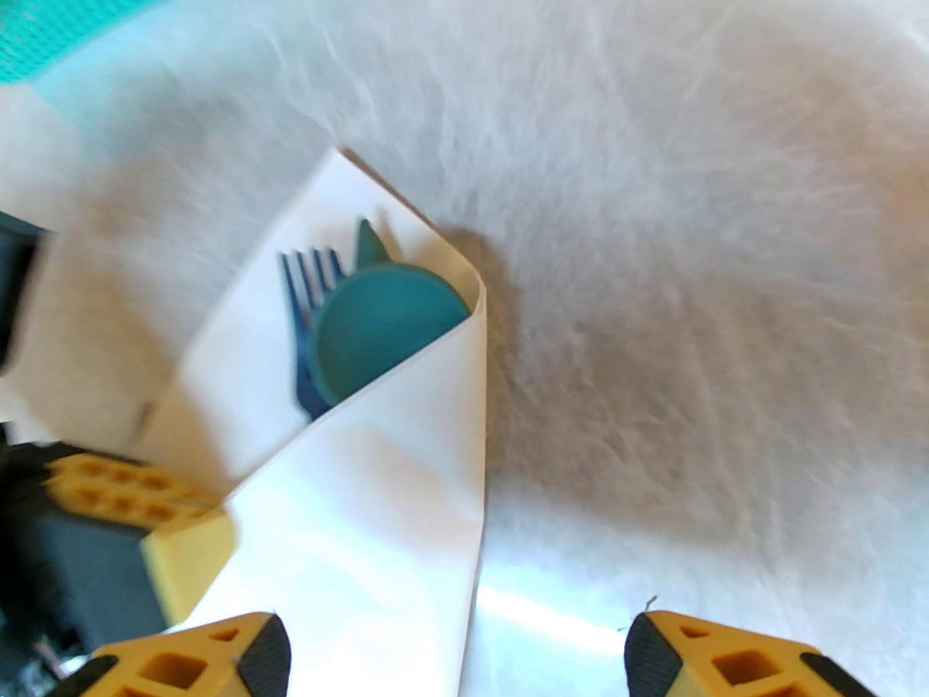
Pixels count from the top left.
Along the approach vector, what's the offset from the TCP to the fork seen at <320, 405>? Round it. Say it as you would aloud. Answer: seven centimetres
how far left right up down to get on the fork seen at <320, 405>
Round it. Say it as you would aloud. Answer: left by four centimetres, then up by one centimetre
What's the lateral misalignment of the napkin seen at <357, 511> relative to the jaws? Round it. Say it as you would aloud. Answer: left by three centimetres
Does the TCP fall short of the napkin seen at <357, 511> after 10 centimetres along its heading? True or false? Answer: false
